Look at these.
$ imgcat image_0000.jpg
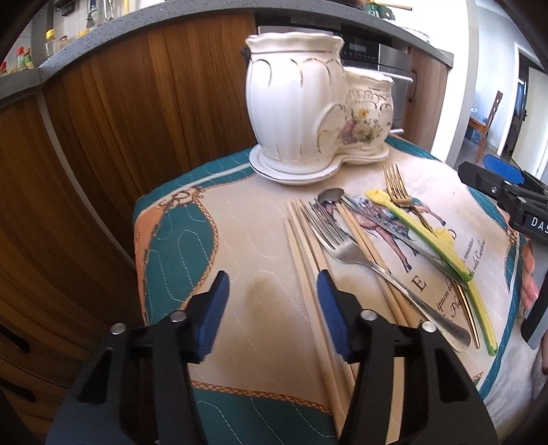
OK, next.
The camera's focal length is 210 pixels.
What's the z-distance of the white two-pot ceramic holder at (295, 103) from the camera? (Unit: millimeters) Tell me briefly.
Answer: 141mm from the camera.
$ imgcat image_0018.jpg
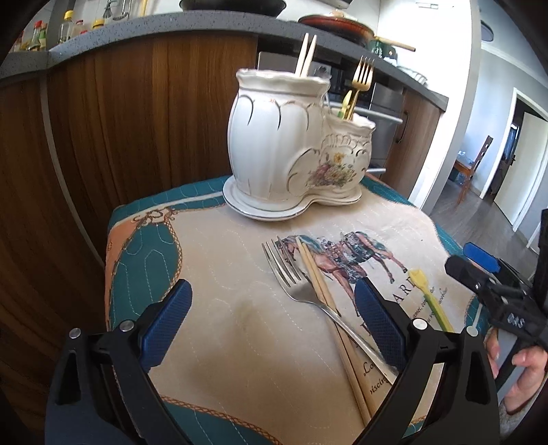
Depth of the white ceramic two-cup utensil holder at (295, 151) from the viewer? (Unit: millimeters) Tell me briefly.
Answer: Approximately 166mm.
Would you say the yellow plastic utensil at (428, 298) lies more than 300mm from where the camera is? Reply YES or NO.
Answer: NO.
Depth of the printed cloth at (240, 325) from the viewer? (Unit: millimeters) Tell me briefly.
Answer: Roughly 141mm.
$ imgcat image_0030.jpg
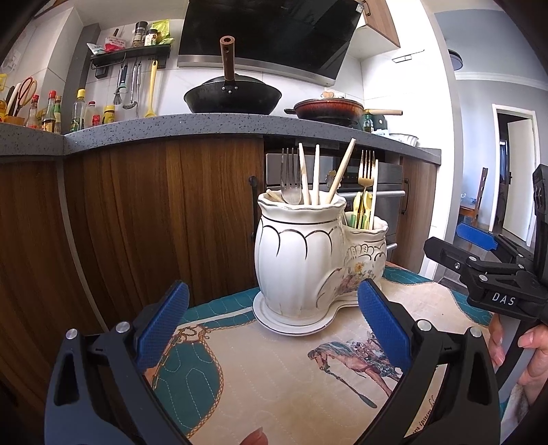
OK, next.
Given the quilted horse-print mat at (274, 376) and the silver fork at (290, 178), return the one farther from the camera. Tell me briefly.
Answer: The silver fork.
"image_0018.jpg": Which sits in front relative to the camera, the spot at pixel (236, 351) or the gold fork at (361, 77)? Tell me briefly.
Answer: The spot at pixel (236, 351) sits closer.
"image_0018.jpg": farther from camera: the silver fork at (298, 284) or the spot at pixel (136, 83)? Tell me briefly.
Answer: The spot at pixel (136, 83) is the more distant one.
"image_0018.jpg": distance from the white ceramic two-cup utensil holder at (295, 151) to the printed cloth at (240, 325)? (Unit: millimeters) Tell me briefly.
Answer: Around 144mm, point to point.
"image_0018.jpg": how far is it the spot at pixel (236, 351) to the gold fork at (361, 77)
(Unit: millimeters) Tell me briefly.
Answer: Best guess: 359mm.
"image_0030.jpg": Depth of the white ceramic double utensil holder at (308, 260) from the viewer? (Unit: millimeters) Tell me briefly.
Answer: Roughly 175mm from the viewpoint.
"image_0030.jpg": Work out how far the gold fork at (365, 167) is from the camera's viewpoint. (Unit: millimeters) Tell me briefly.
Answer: Roughly 303mm from the viewpoint.
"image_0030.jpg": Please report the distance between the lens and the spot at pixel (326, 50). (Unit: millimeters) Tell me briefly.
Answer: I'd say 847mm.
